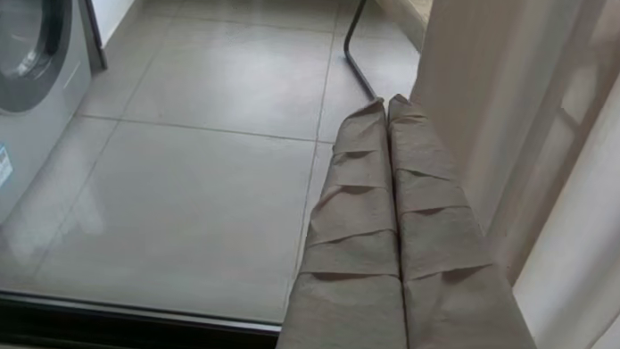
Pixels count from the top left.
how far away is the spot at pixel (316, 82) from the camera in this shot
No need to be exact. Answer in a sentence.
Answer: The distance from the camera to the spot at pixel (316, 82) comes out to 173 cm.
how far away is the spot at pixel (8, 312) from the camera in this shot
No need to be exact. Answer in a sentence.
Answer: The distance from the camera to the spot at pixel (8, 312) comes out to 116 cm.
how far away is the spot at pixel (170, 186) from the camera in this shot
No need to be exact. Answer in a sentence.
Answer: The distance from the camera to the spot at pixel (170, 186) comes out to 148 cm.
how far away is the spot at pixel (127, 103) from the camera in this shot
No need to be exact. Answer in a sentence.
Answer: The distance from the camera to the spot at pixel (127, 103) comes out to 166 cm.
